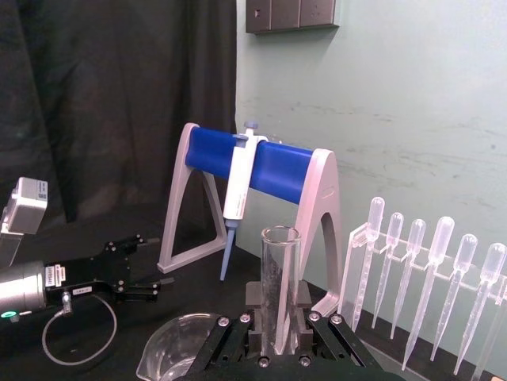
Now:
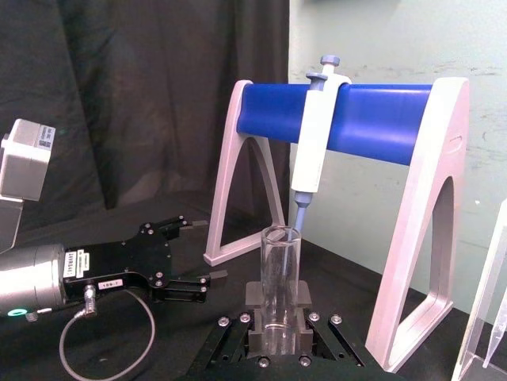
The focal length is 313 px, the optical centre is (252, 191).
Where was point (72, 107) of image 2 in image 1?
[37, 131]
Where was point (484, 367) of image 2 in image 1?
hidden
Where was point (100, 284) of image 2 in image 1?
[74, 291]
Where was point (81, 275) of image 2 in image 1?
[59, 285]
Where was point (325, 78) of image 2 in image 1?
[246, 139]
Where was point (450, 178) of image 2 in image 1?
[327, 213]
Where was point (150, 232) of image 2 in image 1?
[113, 249]
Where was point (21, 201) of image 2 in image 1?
[22, 234]
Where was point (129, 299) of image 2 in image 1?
[94, 302]
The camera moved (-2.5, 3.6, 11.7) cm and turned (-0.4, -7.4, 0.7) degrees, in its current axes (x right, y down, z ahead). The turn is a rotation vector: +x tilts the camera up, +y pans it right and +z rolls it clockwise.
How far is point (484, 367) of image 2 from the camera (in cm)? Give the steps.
Match in image 1: hidden, so can't triangulate
Estimated depth ≈ 29.4 cm
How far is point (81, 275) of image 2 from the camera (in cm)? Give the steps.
Match in image 1: (59, 285)
Lens distortion: small
Corrected for the turn = (59, 285) rotated by (0.4, 7.4, -0.7) degrees = (112, 278)
Parallax in x = 112 - 81 = 31 px
Pixels from centre = 112 - 252 = -140 px
Depth = (focal length * move right - pixels from centre * move ahead) / parallax = (313 * (-2.5) - (-140) * 11.7) / 31 = (-782.5 - (-1638)) / 31 = 855.5 / 31 = 27.6 cm
